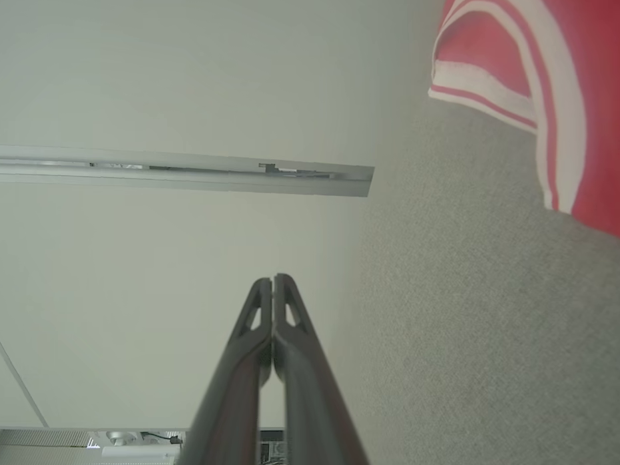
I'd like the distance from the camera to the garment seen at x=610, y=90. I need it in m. 0.118 meters.
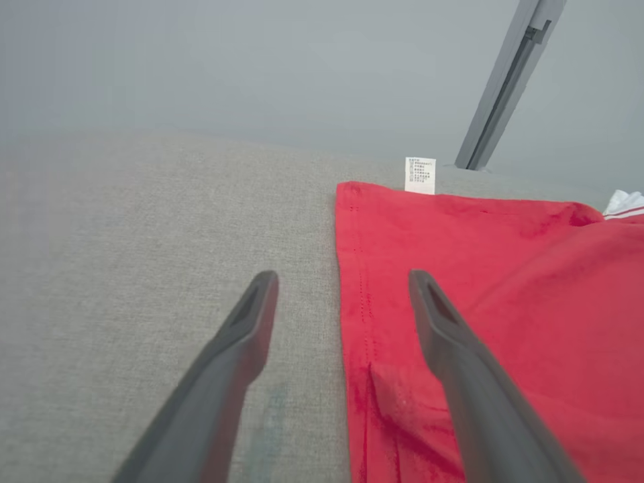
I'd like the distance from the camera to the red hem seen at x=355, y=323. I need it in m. 0.172 meters.
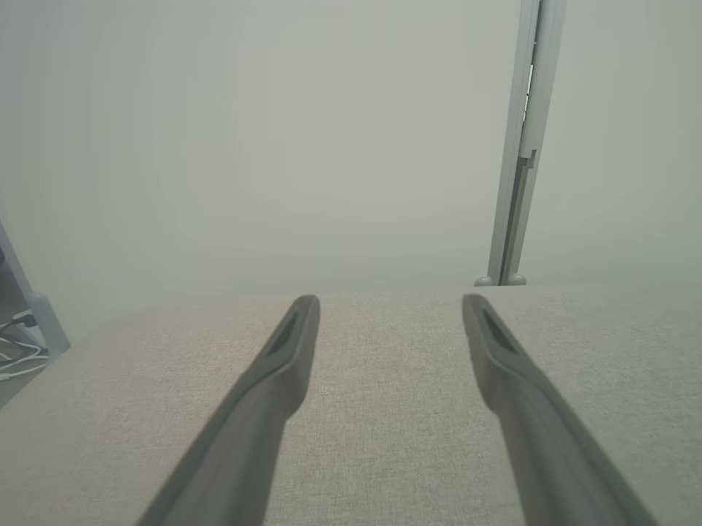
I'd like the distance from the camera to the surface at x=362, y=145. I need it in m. 0.645 meters.
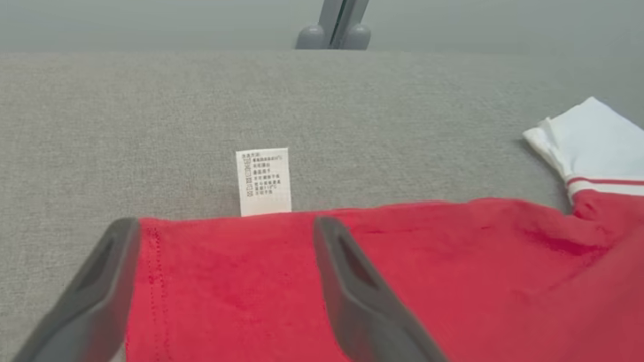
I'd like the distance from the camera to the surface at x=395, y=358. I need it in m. 0.073 meters.
